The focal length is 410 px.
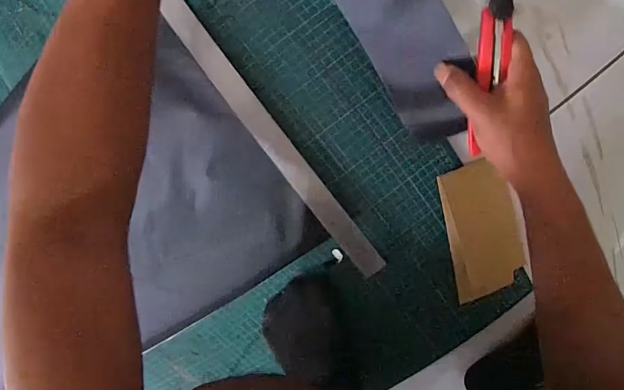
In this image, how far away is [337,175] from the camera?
43.7cm

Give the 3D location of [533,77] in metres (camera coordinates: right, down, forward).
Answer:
(0.174, -0.087, 0.280)

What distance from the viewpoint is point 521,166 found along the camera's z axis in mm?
280

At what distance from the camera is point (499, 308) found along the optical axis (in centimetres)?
51.9

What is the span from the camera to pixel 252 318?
49.8cm

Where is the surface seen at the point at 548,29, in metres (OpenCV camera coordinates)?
(0.277, -0.184, 0.394)

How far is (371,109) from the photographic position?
416 millimetres

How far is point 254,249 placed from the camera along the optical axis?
1.505 feet

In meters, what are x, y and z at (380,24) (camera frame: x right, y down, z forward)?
(0.057, -0.140, 0.317)

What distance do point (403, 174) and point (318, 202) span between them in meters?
0.097

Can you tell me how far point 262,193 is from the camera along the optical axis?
1.424 feet

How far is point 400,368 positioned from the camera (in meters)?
0.536

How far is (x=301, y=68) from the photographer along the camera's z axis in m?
0.396
